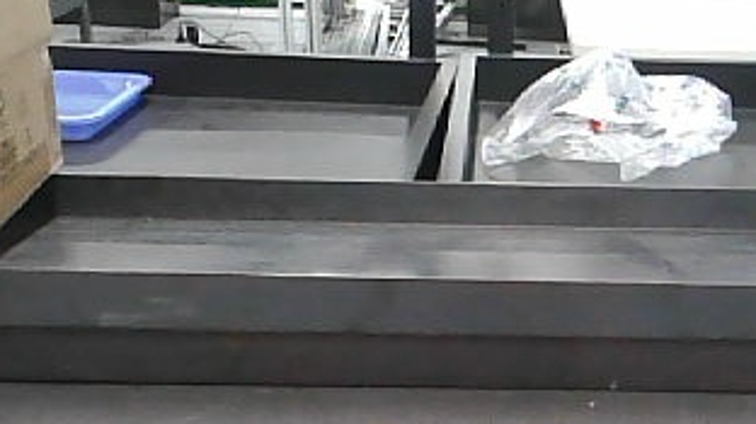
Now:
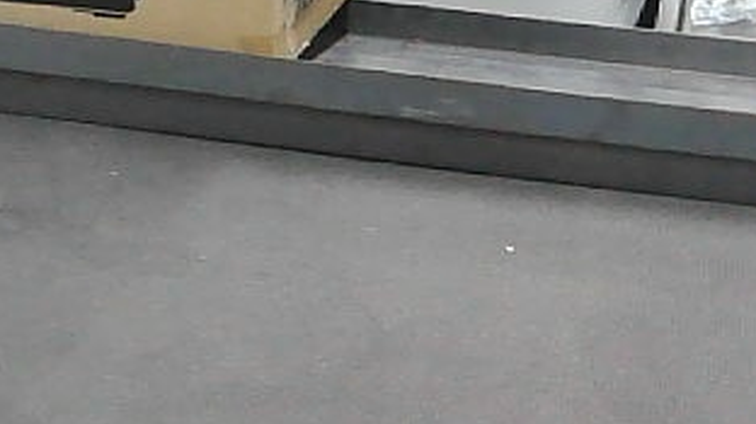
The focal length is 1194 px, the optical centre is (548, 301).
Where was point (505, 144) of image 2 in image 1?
[243, 346]
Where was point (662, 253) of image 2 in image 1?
out of view
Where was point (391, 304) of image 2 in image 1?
out of view
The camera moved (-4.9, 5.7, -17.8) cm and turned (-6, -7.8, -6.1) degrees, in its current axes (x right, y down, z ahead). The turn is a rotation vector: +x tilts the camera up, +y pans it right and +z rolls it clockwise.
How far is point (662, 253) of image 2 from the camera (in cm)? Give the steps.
Same point in image 1: out of view, so can't triangulate
Depth by eye ~ 85.1 cm
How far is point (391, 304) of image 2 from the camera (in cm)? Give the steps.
Same point in image 1: out of view, so can't triangulate
Depth by eye ~ 77.6 cm
